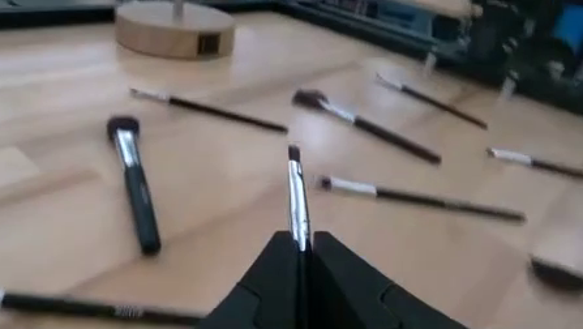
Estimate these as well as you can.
How far is the surface at (231, 102) located from the surface at (80, 97) in m? Answer in JSON. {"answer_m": 0.125}
How far is the surface at (338, 65) located from the surface at (178, 266) in m? Answer in JSON. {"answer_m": 0.398}
How far is the surface at (129, 85) located from the surface at (540, 3) in m? Answer in JSON. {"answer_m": 0.493}
